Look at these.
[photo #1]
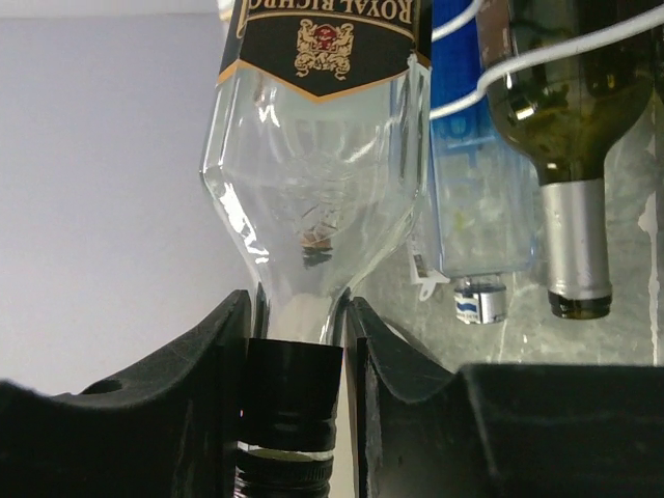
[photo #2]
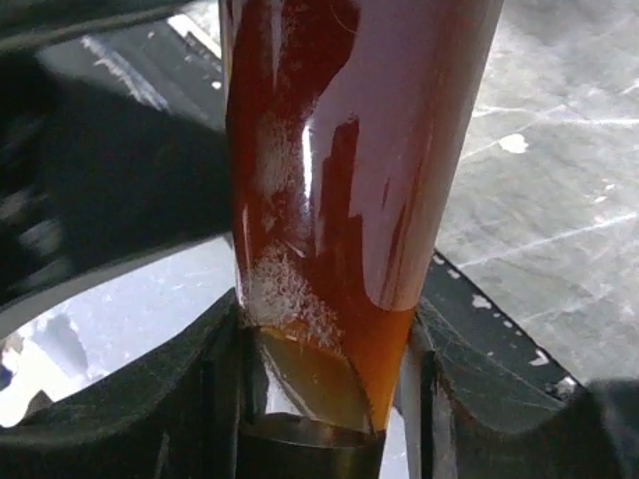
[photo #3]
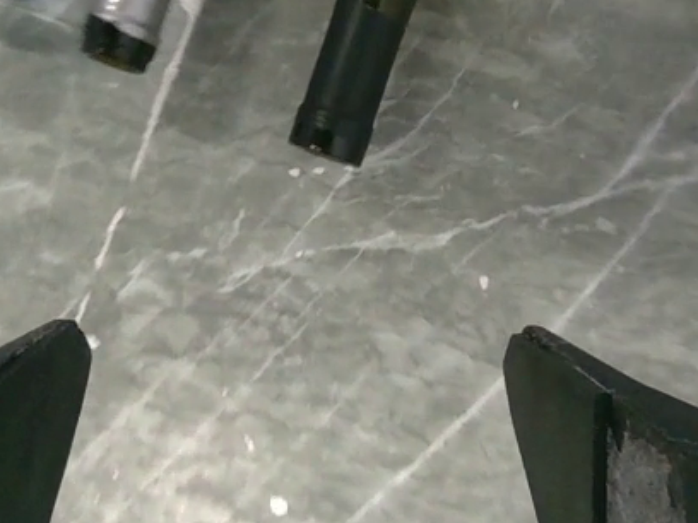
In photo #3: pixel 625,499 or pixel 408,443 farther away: pixel 408,443
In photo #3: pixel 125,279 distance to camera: 33.2 cm
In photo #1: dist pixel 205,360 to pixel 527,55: 14.2 cm
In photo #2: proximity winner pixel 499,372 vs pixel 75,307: pixel 499,372
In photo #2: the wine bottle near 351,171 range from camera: 11.0 cm
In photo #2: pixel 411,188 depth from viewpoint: 11.3 cm
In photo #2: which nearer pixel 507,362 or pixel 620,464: pixel 620,464
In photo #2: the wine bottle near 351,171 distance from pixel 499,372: 4.3 cm
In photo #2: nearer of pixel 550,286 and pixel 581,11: pixel 581,11
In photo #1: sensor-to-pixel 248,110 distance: 12.4 cm
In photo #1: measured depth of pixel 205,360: 8.7 cm
